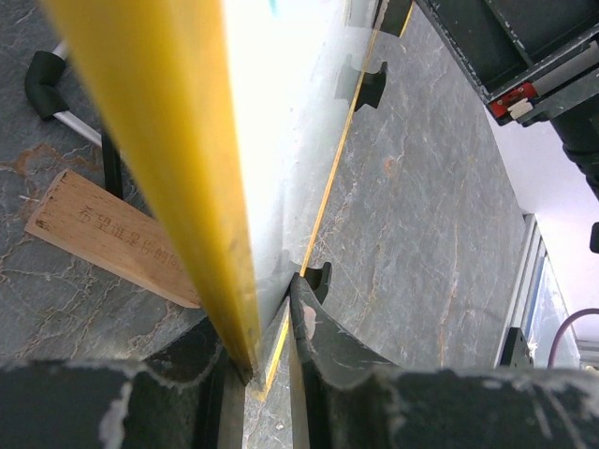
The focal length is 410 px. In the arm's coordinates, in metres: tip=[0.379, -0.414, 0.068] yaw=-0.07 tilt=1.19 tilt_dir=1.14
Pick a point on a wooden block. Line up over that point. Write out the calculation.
Wooden block: pixel (84, 220)
Where the gripper would land: (187, 280)
Gap right in the picture ≈ -0.053 m
Gap up in the picture ≈ 0.020 m
Picture right, in the arm's axes = (cos(yaw), sin(yaw)) = (cos(-0.07), sin(-0.07)) = (0.998, -0.070)
Picture up, in the arm's axes = (-sin(yaw), cos(yaw)) = (0.070, 0.998)
Move = gap right × picture right + gap up × picture up = -0.053 × (0.998, -0.070) + 0.020 × (0.070, 0.998) = (-0.051, 0.024) m
Goal = tip + move = (0.379, -0.414) + (-0.051, 0.024) = (0.328, -0.390) m
Length of the move = √((-0.051)² + 0.024²) = 0.056 m
Already lined up (within 0.02 m)? 0.056 ≥ 0.02, so no
